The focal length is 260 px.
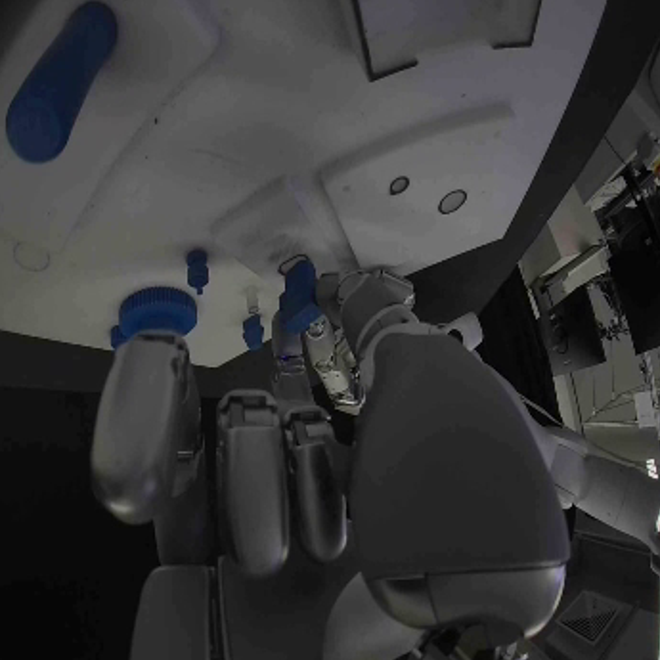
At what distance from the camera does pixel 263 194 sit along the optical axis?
5.14 inches

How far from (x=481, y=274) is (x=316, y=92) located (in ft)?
1.091

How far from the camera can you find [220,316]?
0.235 meters

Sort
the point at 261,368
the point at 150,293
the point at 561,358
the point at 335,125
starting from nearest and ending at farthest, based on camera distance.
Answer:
the point at 335,125
the point at 150,293
the point at 261,368
the point at 561,358

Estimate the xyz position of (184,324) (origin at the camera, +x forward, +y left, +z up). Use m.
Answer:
(0.190, 0.117, 0.006)

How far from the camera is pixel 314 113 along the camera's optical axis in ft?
0.337

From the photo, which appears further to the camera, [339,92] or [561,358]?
[561,358]

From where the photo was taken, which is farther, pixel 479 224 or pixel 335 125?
pixel 479 224

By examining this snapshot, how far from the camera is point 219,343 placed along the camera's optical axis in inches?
11.10

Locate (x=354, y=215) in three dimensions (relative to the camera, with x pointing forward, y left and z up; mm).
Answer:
(158, -15, 59)

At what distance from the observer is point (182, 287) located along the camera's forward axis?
0.580 ft

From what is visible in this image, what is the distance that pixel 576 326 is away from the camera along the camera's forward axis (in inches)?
39.92

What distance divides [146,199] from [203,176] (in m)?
0.031

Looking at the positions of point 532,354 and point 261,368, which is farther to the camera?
point 532,354

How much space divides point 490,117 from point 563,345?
5.225 ft

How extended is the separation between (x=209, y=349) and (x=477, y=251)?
1.072 ft

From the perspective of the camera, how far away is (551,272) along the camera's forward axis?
1.104 metres

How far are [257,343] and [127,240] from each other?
0.150m

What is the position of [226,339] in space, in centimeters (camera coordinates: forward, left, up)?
(28.0, 11.7, -0.7)

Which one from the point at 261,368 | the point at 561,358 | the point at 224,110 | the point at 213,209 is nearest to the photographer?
the point at 224,110

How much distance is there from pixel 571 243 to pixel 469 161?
140.2 centimetres

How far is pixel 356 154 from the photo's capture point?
12.6 cm

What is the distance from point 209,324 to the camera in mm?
238
